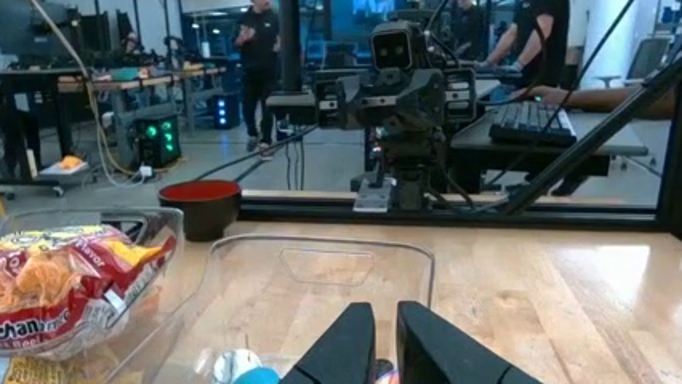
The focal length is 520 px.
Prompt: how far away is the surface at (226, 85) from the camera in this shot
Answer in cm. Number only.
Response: 574.9

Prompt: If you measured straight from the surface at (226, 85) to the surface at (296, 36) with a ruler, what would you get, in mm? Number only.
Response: 4745

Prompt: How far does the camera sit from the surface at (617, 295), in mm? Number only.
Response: 541

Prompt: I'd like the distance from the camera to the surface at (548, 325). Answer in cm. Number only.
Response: 48.1

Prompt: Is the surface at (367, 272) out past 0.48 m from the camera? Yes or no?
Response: yes

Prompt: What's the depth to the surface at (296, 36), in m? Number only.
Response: 1.219

